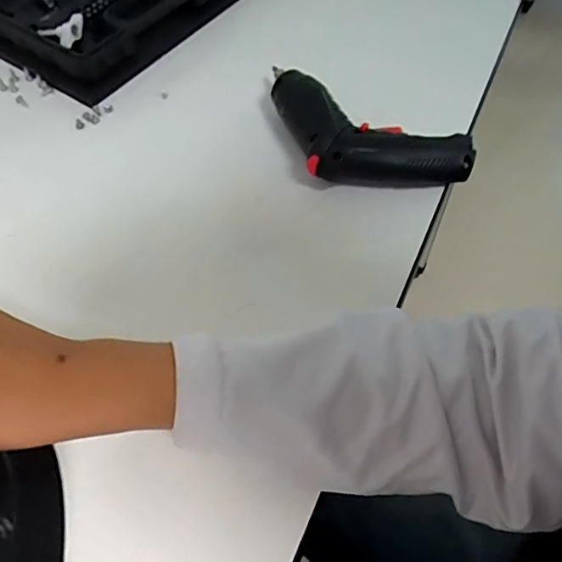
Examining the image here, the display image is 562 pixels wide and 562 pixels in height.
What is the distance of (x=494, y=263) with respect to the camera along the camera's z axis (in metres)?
1.480

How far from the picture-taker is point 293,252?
0.402m

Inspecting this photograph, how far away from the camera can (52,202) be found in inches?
15.96

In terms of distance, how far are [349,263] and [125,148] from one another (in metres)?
0.207

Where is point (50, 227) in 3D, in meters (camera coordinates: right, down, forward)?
(-0.173, -0.040, 0.392)

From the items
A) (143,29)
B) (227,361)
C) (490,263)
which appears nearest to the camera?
(227,361)

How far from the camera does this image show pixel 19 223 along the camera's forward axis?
1.292 feet

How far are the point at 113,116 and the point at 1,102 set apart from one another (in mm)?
106

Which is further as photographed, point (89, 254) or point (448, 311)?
point (448, 311)

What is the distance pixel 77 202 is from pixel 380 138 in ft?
0.775

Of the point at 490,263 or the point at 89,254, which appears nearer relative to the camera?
the point at 89,254

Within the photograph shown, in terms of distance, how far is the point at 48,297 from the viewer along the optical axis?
1.185ft

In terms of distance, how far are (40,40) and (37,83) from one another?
0.129 feet

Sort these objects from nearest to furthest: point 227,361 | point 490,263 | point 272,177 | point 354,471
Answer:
point 227,361 < point 354,471 < point 272,177 < point 490,263

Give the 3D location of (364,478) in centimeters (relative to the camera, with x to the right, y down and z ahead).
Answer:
(4.3, 10.1, 26.8)

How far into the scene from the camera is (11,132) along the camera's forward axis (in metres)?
0.449

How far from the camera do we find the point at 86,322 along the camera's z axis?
1.159 ft

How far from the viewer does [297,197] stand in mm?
411

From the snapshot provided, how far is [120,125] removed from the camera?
0.460m

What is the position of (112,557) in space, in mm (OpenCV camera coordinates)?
(-90, 147, 279)

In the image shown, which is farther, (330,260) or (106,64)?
(106,64)

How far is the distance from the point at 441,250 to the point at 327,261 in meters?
1.339

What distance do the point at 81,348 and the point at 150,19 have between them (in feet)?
1.210
